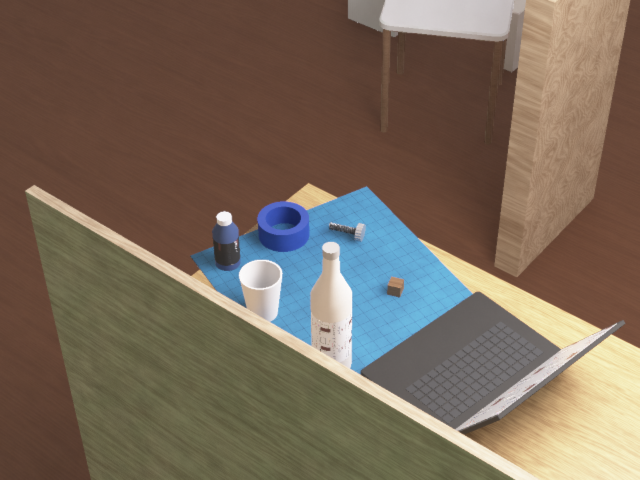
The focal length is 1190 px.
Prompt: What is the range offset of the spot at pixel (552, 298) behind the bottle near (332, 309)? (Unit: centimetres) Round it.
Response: 154

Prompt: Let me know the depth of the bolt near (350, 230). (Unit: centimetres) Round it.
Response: 255

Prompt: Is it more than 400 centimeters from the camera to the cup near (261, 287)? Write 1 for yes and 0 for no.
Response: 0

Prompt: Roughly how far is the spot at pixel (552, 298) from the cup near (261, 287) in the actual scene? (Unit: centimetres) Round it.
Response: 154

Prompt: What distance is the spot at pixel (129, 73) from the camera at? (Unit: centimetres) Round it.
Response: 463

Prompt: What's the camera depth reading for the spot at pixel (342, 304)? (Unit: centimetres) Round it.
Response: 215

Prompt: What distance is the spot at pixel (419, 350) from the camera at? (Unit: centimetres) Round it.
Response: 230

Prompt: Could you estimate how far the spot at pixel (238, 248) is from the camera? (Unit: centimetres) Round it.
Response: 247

